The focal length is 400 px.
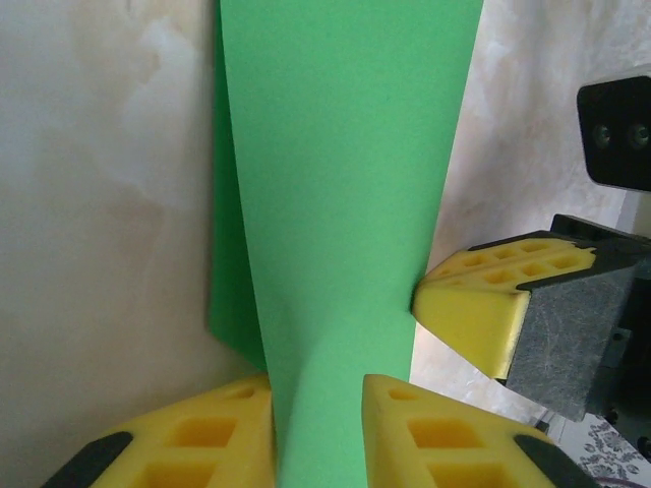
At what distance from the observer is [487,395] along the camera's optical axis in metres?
0.271

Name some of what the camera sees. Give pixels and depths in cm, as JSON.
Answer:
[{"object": "paper", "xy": [345, 184], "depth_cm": 10.8}]

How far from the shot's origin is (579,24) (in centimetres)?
22.0

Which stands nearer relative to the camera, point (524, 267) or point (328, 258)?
point (328, 258)

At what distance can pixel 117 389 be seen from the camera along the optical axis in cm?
7.7

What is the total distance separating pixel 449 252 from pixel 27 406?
14.9 centimetres

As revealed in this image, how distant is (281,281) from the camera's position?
98 mm

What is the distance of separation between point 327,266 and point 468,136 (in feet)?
0.291

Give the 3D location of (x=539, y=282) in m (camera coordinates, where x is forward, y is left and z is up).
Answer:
(0.130, -0.072, -0.011)

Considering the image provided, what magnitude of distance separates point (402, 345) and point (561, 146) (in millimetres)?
188

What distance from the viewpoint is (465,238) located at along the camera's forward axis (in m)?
0.179

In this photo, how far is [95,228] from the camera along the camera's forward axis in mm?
67

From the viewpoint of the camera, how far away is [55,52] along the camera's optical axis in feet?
0.188

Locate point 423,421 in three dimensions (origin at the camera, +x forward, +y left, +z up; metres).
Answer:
(0.071, -0.019, -0.031)

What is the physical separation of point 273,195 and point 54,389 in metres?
0.055

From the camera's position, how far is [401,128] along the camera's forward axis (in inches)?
4.70

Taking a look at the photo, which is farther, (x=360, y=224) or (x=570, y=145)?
(x=570, y=145)

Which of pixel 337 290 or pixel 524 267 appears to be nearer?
pixel 337 290
